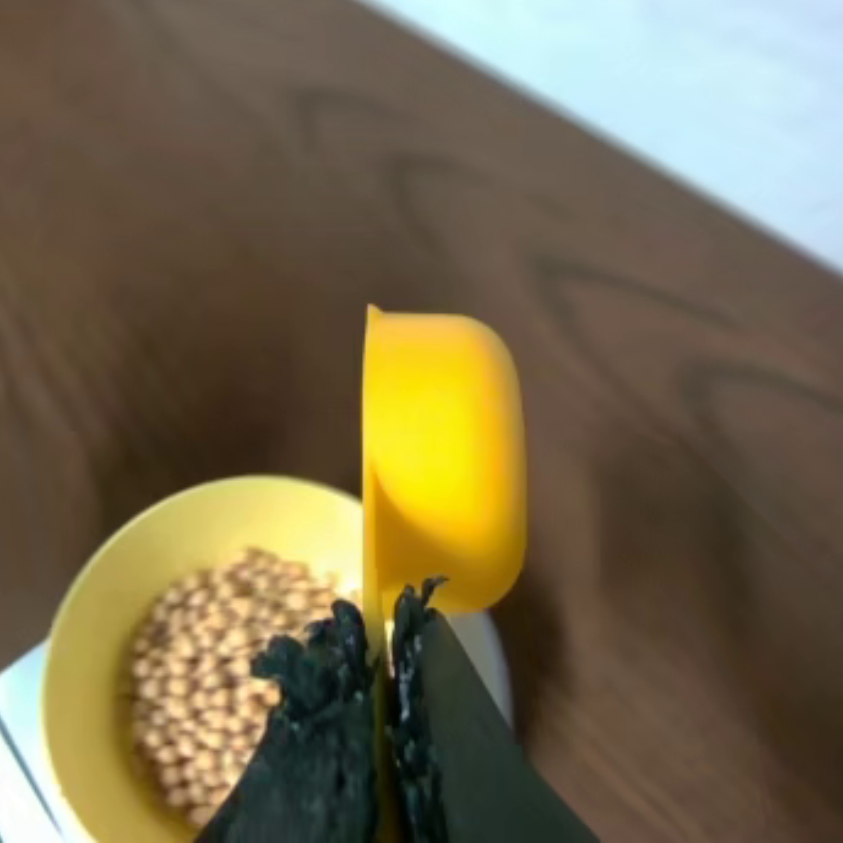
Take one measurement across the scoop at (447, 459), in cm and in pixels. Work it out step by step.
True span: about 3.0 cm
Opposite edges: (363, 459), (525, 459)
Apparent span = 525 - 363 = 162 px
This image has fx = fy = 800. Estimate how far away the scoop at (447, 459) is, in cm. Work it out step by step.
Depth = focal length * true span / apparent span = 800 * 3.0 / 162 = 14.8 cm
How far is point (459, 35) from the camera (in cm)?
50.9
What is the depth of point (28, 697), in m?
0.288
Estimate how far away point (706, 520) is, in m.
0.335
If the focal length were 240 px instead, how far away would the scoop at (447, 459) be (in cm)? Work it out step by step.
Depth = focal length * true span / apparent span = 240 * 3.0 / 162 = 4.4 cm
